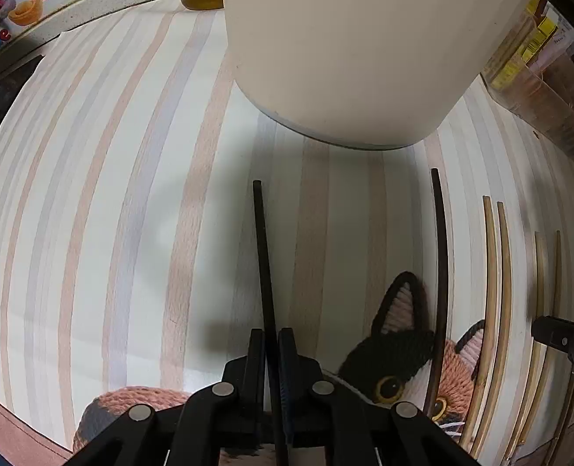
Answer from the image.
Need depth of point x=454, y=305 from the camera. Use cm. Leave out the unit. 13.1
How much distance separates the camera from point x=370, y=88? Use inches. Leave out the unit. 4.1
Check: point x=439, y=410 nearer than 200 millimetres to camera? yes
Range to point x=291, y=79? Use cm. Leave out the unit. 11.3
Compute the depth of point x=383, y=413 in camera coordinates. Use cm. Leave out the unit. 6.1
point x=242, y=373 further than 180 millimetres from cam no
